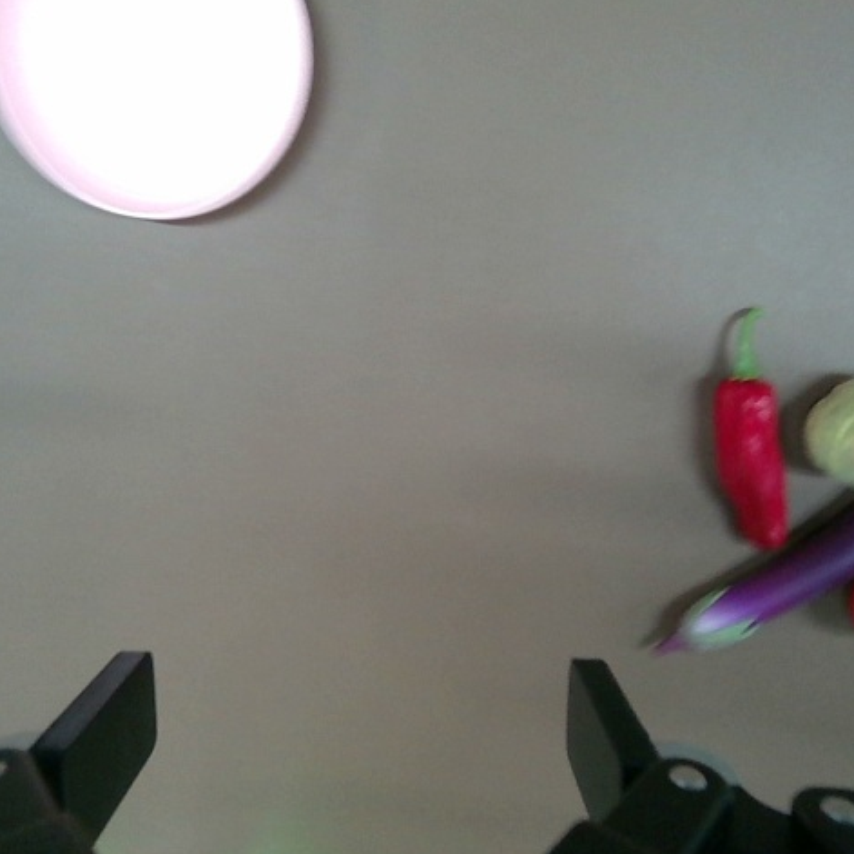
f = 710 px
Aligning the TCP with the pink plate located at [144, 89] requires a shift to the left.
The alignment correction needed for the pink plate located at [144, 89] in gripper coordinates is 15.7cm to the left and 25.4cm up.
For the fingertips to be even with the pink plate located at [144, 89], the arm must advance 30.2cm.
